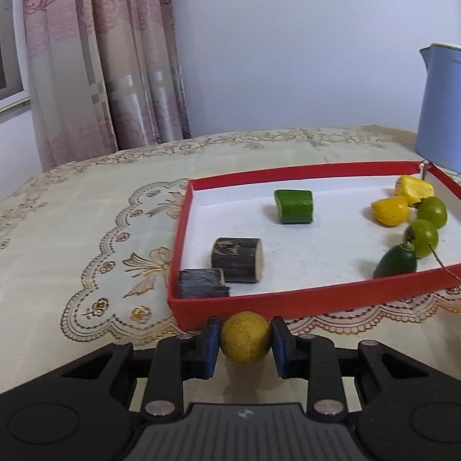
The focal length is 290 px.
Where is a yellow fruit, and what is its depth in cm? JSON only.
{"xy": [246, 334], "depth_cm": 13.1}
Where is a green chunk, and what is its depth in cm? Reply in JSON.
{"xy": [295, 204], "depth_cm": 26.8}
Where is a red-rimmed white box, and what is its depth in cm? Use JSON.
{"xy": [320, 264], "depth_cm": 23.9}
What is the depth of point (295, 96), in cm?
106.9
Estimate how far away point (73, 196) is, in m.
0.422
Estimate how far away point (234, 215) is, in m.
0.311
